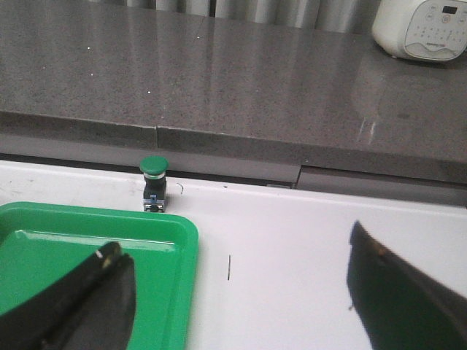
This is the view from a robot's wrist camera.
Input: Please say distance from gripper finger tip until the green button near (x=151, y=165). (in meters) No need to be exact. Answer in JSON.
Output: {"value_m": 0.38}
